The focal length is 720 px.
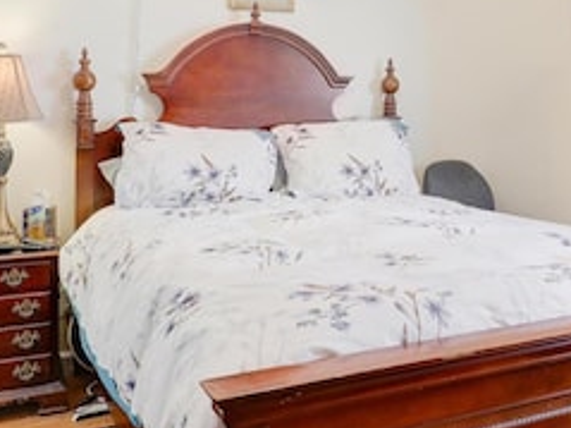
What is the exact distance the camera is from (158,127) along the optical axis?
10.4 ft

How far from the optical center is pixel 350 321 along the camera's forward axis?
4.84 feet

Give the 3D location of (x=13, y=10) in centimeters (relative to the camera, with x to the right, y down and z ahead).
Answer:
(-118, -89, 311)

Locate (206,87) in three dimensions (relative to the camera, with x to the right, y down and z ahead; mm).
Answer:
(-371, -612, 3394)

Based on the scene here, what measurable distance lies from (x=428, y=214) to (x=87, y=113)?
1.55m

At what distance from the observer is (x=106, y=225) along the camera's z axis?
2.77 metres

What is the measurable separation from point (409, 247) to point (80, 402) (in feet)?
5.53

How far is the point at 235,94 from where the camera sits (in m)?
3.45

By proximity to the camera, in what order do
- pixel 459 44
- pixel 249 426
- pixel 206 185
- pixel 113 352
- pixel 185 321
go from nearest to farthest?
pixel 249 426 → pixel 185 321 → pixel 113 352 → pixel 206 185 → pixel 459 44

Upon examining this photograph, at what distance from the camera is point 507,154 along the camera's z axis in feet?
13.9

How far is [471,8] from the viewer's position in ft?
13.1

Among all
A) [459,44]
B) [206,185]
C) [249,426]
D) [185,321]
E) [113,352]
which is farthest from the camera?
[459,44]

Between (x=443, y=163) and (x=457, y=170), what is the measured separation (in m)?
0.09

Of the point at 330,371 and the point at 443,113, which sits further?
the point at 443,113

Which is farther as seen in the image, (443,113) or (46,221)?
(443,113)

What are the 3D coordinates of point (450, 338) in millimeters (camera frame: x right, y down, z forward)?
(345, 250, 1522)

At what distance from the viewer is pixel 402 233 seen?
7.68ft

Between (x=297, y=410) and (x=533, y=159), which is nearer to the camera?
(x=297, y=410)

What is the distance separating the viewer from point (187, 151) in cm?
309

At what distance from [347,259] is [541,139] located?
277 centimetres

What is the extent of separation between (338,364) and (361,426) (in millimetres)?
120

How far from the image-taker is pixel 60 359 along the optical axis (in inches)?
121

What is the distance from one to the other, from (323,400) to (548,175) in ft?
11.2
